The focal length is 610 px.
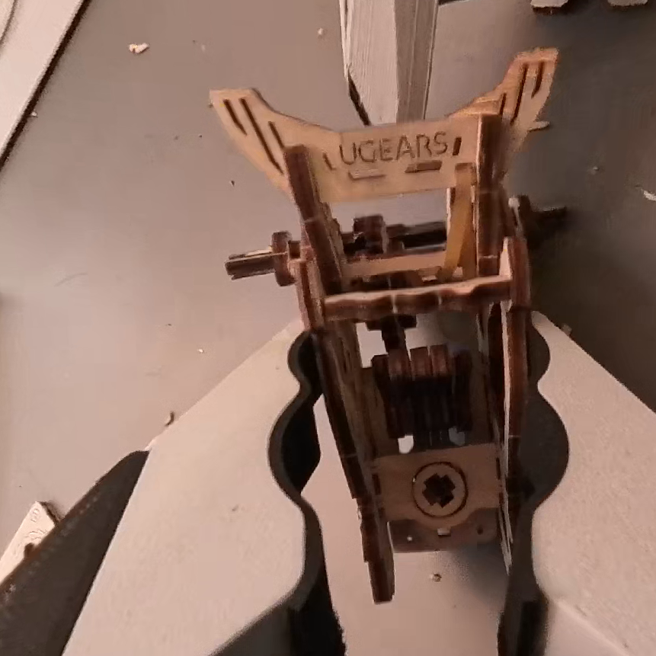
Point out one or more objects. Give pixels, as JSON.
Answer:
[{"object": "wooden model", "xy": [406, 284]}]

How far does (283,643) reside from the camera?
0.068m

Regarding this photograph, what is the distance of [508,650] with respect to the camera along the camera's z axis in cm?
13.4

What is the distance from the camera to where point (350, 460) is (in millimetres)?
122

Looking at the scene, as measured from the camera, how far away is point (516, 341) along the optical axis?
113mm

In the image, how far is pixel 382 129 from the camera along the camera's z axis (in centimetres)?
11.3

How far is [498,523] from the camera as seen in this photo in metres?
0.128

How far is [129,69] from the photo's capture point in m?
0.291

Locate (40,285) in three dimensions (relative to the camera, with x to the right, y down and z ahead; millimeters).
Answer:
(-118, -15, 289)

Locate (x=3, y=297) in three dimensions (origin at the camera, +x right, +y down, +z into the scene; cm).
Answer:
(-13.9, -1.0, 30.2)

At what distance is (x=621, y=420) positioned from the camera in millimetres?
91
